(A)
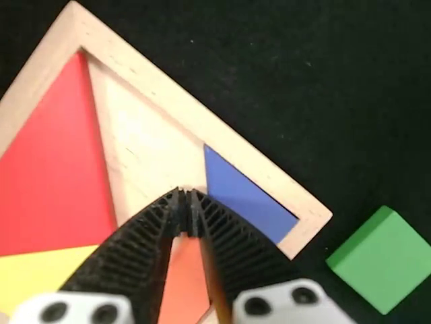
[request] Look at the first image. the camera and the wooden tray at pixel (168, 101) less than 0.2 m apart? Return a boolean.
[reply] True
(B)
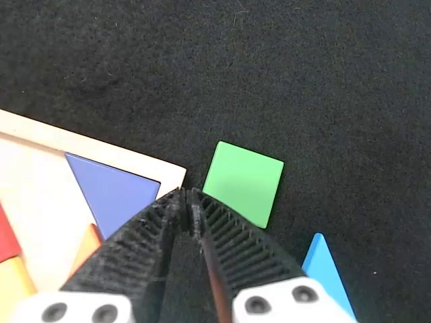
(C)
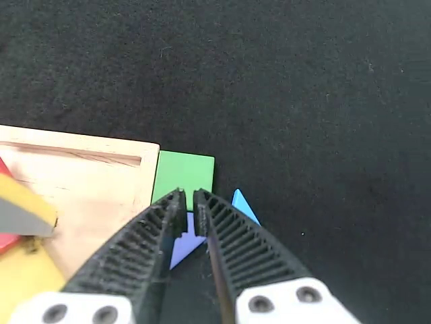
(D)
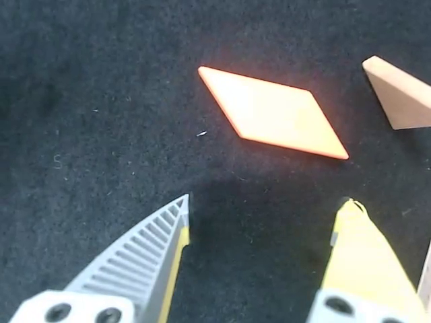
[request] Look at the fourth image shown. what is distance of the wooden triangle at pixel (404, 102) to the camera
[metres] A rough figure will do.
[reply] Seen from the camera, the wooden triangle at pixel (404, 102) lies at a depth of 0.13 m.
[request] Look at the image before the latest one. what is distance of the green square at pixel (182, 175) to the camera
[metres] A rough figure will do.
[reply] The depth of the green square at pixel (182, 175) is 0.19 m.
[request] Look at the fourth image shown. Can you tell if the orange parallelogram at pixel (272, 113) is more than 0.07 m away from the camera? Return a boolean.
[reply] True
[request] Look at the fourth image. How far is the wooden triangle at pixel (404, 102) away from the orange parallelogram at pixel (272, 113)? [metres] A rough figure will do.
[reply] The wooden triangle at pixel (404, 102) and the orange parallelogram at pixel (272, 113) are 0.05 m apart.
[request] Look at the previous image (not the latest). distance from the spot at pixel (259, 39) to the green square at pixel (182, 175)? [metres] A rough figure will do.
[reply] The 3D distance between the spot at pixel (259, 39) and the green square at pixel (182, 175) comes to 0.13 m.
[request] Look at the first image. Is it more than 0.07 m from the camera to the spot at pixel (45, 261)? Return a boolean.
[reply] True
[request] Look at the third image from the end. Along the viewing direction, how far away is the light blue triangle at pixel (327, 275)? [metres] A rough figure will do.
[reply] The z-distance from the camera to the light blue triangle at pixel (327, 275) is 0.15 m.
